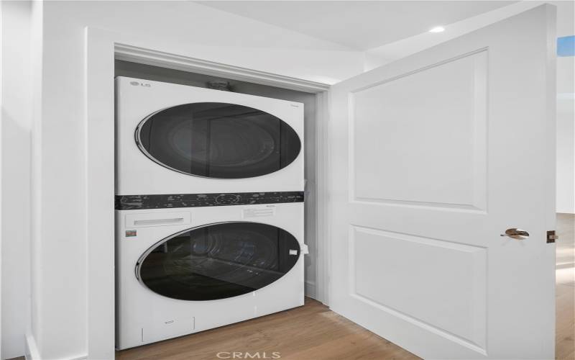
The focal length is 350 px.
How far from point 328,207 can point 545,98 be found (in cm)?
156

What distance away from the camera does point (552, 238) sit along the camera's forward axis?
141cm

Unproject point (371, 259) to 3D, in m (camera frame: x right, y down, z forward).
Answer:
(0.54, 0.51, 2.24)

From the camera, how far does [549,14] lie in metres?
1.39

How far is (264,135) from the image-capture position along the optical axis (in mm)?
2428

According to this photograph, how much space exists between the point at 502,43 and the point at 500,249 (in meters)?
0.90

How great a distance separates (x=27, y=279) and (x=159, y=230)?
81cm

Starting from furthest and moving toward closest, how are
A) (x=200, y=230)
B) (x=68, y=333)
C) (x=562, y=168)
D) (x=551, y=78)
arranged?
(x=562, y=168)
(x=200, y=230)
(x=68, y=333)
(x=551, y=78)

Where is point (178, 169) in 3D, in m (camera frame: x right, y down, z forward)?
(-0.65, -0.06, 2.09)

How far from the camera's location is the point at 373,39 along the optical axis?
8.63 feet

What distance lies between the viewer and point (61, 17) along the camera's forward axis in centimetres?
171

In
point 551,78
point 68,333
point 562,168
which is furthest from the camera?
point 562,168

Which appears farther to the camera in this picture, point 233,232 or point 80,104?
point 233,232

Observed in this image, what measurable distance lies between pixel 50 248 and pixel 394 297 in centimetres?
185

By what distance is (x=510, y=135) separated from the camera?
60.1 inches

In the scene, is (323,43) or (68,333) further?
(323,43)

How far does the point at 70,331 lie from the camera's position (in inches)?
68.6

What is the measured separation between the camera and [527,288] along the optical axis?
1.46m

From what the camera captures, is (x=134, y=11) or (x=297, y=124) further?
(x=297, y=124)

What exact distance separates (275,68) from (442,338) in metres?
1.88

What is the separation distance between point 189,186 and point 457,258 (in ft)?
5.02

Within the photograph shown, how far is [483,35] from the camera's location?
1622mm

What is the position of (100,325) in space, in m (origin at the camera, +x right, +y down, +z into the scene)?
(-0.94, 0.73, 1.78)
